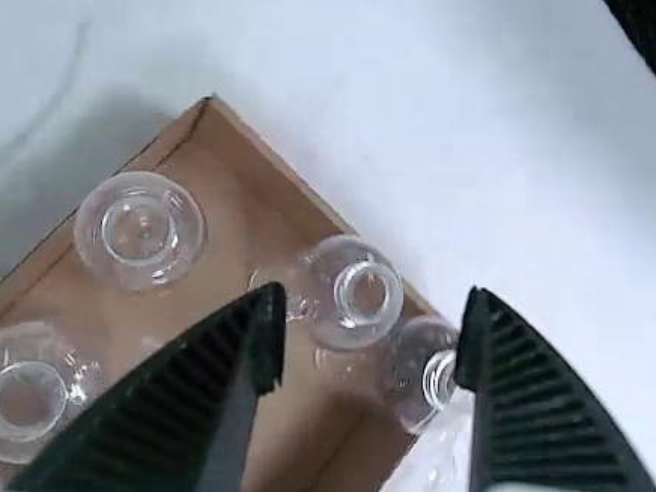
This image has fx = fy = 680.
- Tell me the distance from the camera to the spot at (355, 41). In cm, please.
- Approximately 31.9 cm.
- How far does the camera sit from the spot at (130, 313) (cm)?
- Approximately 29.2 cm.
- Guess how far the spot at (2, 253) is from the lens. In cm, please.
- Approximately 28.2 cm.
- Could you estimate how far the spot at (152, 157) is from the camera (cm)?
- Approximately 26.5 cm.
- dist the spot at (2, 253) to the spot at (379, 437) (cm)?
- Approximately 17.3 cm.
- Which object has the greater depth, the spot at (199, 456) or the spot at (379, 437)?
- The spot at (379, 437).
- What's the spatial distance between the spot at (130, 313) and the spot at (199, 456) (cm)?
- Approximately 21.2 cm.
